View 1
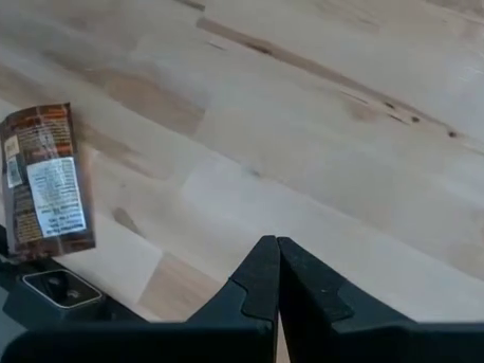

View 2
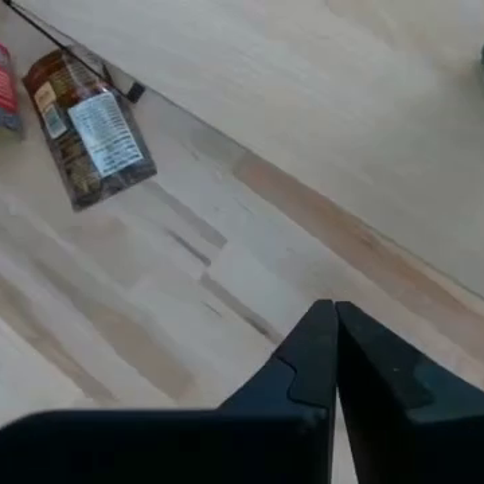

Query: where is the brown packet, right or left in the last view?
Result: left
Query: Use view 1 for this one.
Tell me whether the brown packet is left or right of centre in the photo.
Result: left
